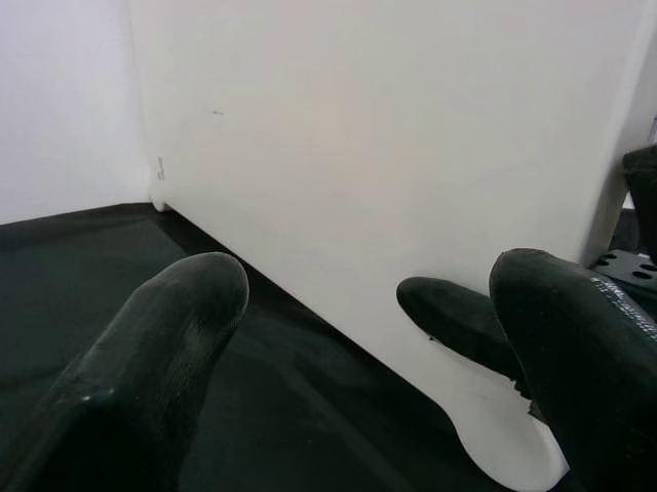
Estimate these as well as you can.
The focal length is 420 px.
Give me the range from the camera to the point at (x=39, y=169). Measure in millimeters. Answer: 432 mm
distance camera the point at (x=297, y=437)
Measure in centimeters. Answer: 22.9 cm
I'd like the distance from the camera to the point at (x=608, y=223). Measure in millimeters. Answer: 158 mm
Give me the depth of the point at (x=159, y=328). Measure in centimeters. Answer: 6.5 cm
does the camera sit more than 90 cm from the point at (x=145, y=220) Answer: Nope
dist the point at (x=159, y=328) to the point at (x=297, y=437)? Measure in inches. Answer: 7.4 in
